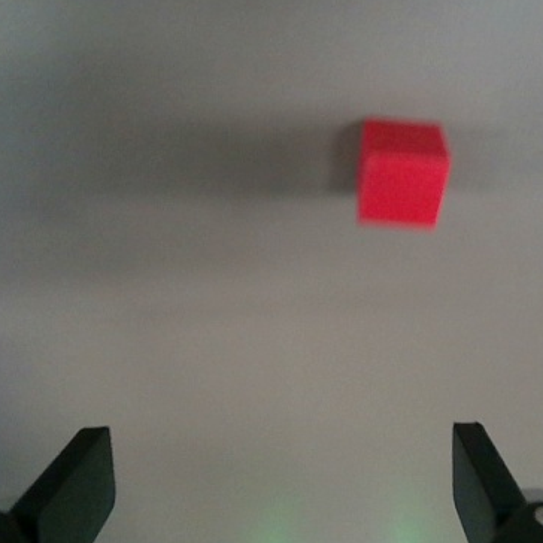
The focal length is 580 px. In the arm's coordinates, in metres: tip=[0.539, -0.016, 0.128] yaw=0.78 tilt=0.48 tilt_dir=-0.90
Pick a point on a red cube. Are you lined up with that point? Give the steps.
Red cube: at (405, 155)
Going straight down, the gripper lands at: (311, 188)
Gap right in the image ≈ 0.039 m
Gap up in the image ≈ 0.033 m
Image right, in the arm's axes = (cos(yaw), sin(yaw)) = (cos(0.78), sin(0.78)) = (0.711, 0.703)
Image up, in the arm's axes = (-sin(yaw), cos(yaw)) = (-0.703, 0.711)
Move = gap right × image right + gap up × image up = 0.039 × (0.711, 0.703) + 0.033 × (-0.703, 0.711) = (0.005, 0.051) m
Target = tip + move = (0.539, -0.016) + (0.005, 0.051) = (0.544, 0.035) m
Distance to move = √(0.005² + 0.051²) = 0.051 m
Lined up (within 0.02 m)? 0.051 ≥ 0.02, so no
